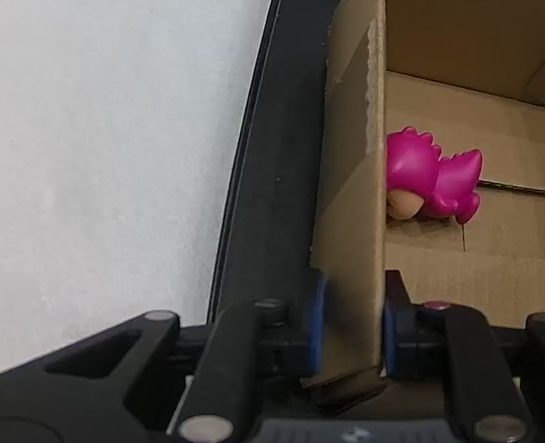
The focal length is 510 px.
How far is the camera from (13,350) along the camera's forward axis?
0.199 meters

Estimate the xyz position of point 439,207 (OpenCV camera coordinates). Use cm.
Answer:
(7.6, -0.6, 22.2)

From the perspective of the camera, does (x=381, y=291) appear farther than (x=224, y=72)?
No

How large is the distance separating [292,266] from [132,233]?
76 mm

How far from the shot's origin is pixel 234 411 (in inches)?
2.62

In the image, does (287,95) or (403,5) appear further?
(287,95)

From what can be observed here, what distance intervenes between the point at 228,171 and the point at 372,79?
10.8cm

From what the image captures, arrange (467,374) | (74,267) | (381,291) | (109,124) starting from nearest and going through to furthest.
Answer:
(467,374)
(381,291)
(74,267)
(109,124)

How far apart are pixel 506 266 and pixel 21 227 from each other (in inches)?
9.26

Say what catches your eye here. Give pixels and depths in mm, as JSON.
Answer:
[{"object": "pink dinosaur toy", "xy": [432, 175], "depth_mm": 219}, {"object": "black tray", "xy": [259, 145], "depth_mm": 254}]

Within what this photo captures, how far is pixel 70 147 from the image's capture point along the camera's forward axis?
23.8 cm

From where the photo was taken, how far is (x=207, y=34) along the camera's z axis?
27.7 cm

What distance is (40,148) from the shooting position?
23.5 centimetres

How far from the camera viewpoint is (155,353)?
8.2cm

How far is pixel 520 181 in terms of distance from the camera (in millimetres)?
257

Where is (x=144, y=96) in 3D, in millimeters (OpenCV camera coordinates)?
(-69, -64, 255)

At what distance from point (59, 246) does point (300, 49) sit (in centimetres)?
17.4

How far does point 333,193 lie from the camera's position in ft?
0.590
